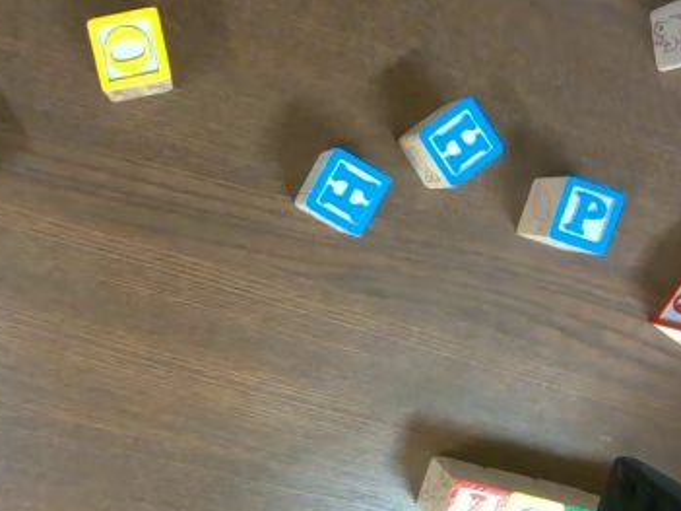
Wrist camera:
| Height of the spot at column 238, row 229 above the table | 0 millimetres |
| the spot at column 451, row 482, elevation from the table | 26 millimetres |
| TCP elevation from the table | 219 millimetres |
